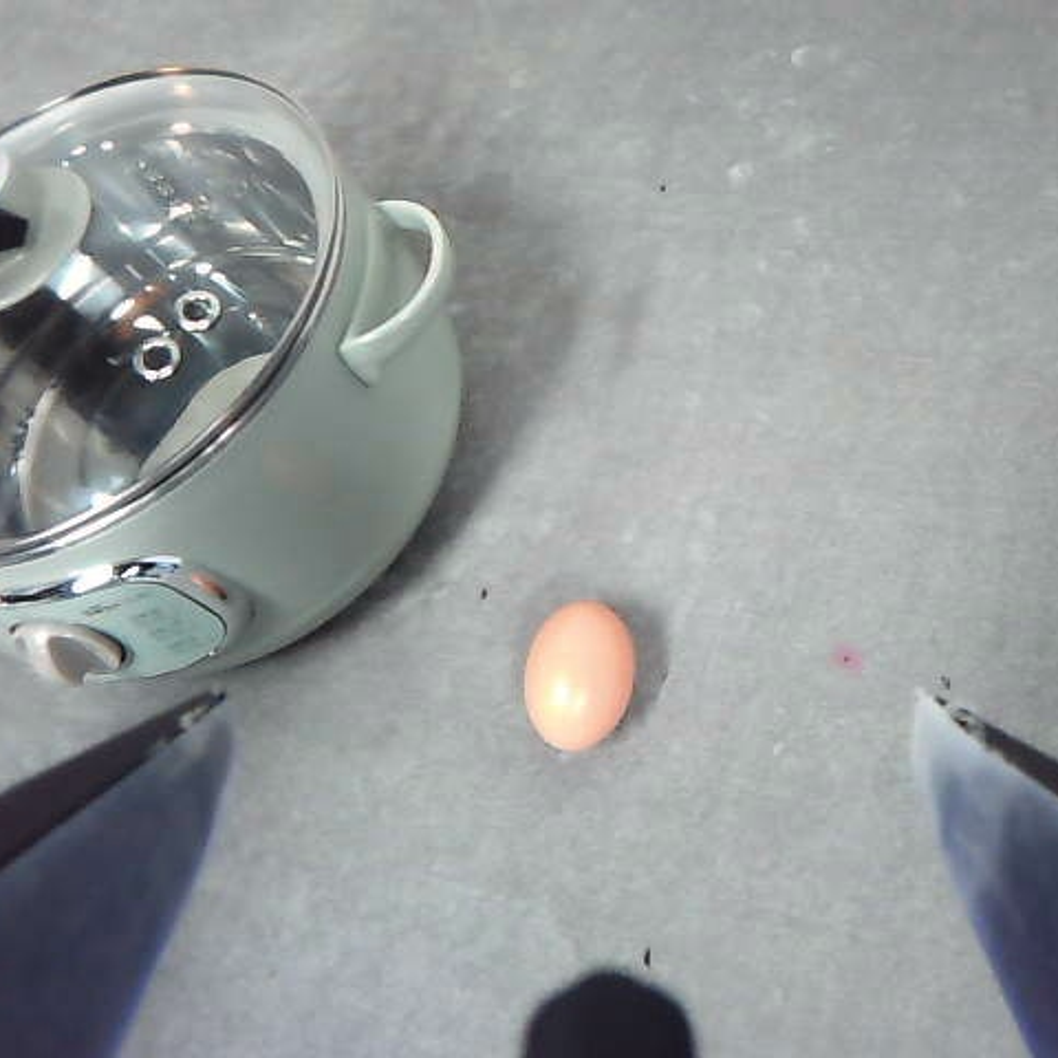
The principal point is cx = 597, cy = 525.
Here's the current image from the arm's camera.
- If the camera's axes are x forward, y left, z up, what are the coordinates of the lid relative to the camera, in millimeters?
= (463, 259, 52)
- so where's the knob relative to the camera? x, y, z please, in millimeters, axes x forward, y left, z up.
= (368, 197, -46)
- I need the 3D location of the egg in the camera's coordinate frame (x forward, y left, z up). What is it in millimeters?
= (374, 5, -52)
